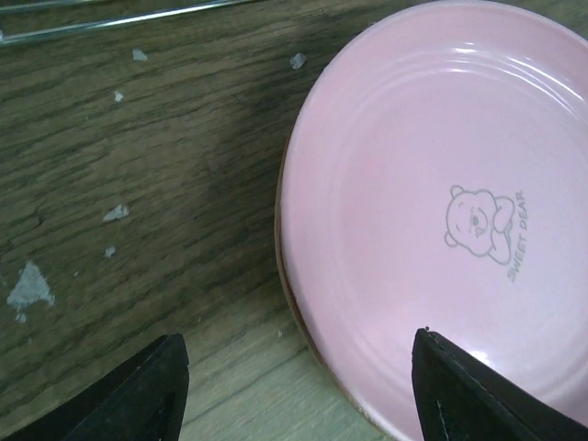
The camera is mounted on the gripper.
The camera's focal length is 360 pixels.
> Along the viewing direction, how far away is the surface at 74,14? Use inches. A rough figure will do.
6 inches.
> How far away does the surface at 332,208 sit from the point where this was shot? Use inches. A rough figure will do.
It's about 6 inches away.
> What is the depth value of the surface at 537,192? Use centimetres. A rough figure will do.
Approximately 18 centimetres.
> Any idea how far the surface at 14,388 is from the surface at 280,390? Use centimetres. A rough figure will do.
~10 centimetres
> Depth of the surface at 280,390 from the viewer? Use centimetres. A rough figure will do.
The camera is 16 centimetres from the surface at 280,390.
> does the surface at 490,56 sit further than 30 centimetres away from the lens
nope
